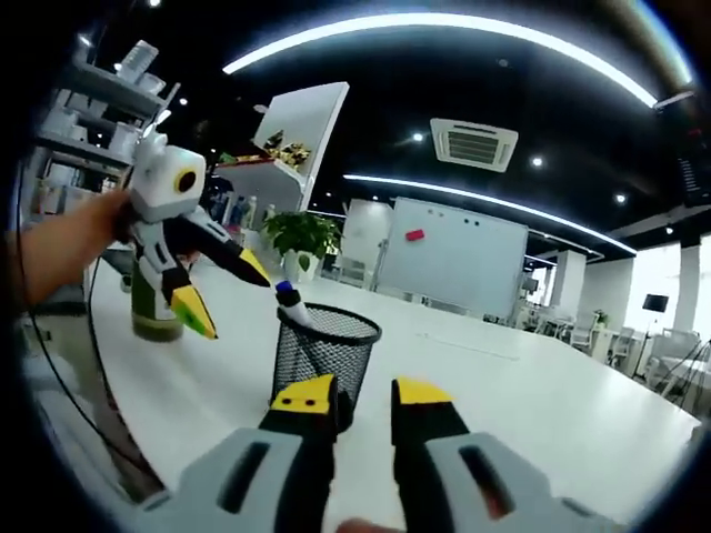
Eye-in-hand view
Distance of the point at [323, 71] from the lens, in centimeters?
209.4 cm

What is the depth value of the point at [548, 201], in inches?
129.4 in

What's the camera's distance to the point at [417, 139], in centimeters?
313.4 cm

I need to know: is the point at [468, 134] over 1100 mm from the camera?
Yep

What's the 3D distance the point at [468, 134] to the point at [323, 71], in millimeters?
1890 mm

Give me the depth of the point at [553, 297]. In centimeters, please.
484.2 cm

